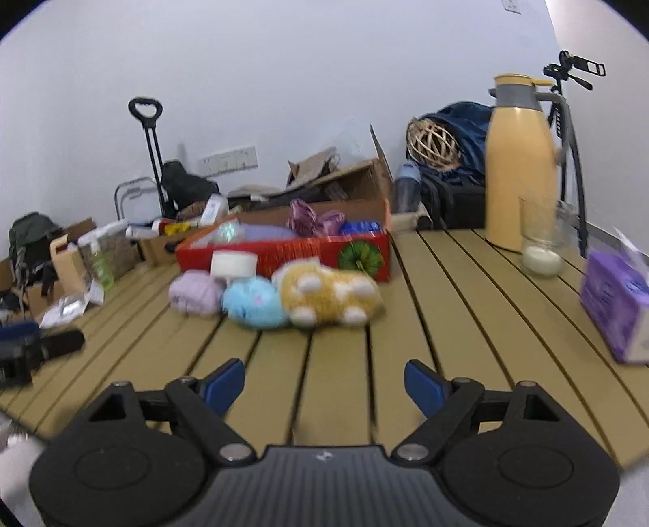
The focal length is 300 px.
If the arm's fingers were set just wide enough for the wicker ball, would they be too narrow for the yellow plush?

no

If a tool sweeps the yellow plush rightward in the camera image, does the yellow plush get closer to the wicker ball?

yes

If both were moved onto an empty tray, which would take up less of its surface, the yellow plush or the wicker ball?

the yellow plush

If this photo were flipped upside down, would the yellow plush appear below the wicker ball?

no

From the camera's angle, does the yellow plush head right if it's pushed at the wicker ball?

yes

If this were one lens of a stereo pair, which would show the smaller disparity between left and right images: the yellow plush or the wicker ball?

the wicker ball

